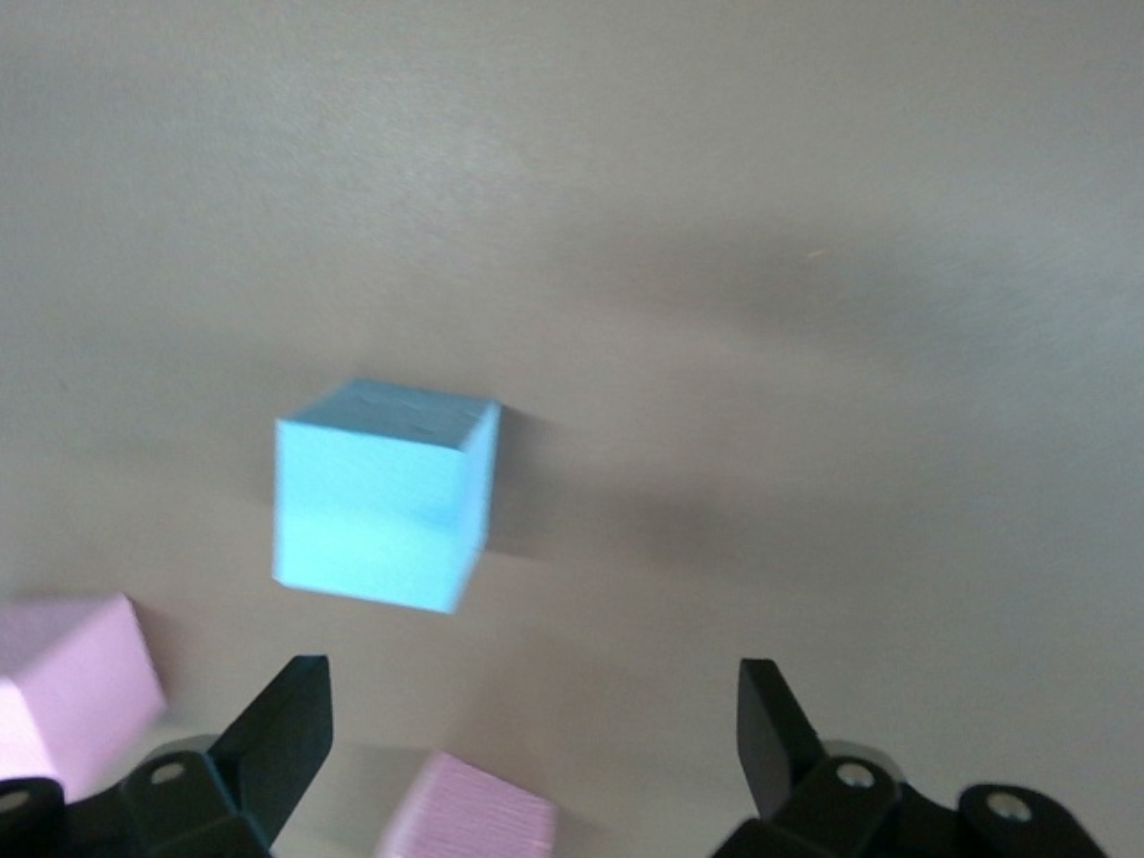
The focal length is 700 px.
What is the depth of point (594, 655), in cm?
30.5
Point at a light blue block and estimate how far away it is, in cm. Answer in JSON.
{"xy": [383, 490], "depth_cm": 22.2}
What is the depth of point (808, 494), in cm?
27.5
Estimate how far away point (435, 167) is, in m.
0.25
